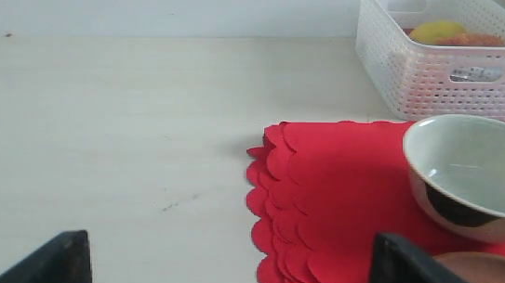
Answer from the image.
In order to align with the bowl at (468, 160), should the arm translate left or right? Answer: right
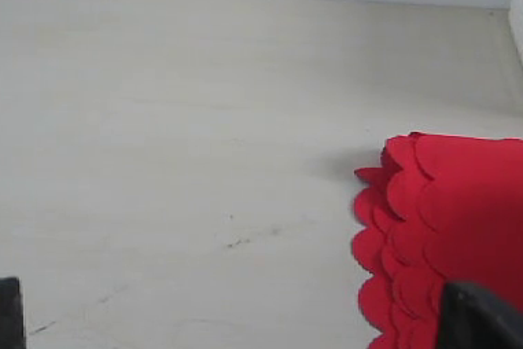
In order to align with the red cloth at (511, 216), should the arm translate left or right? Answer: right
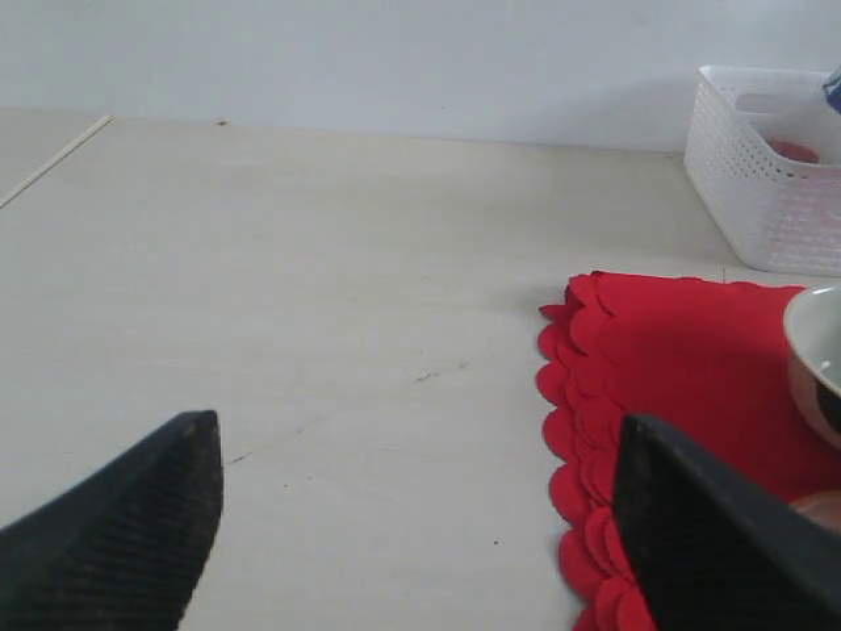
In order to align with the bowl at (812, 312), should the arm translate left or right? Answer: right
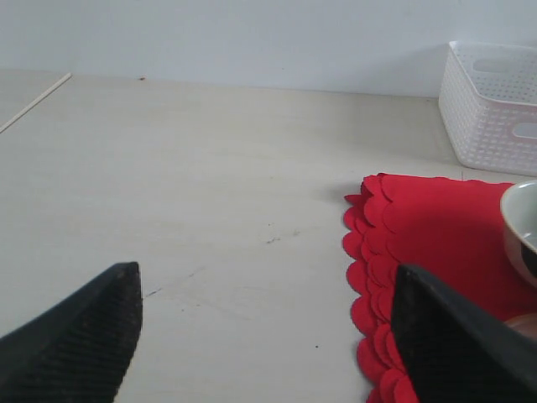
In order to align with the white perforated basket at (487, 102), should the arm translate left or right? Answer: right
